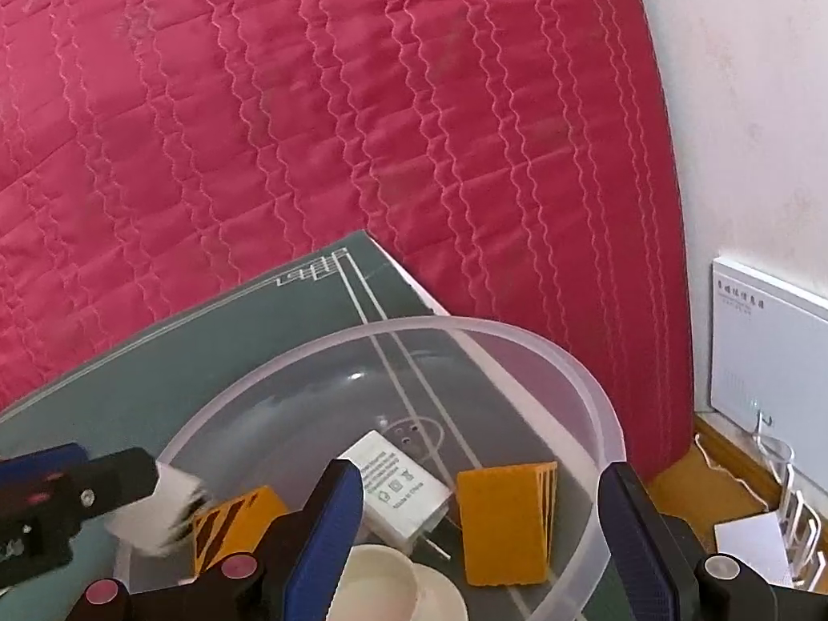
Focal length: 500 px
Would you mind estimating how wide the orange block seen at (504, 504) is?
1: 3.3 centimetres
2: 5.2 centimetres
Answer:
1
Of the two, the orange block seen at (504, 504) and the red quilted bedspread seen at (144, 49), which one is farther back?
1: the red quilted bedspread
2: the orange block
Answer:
1
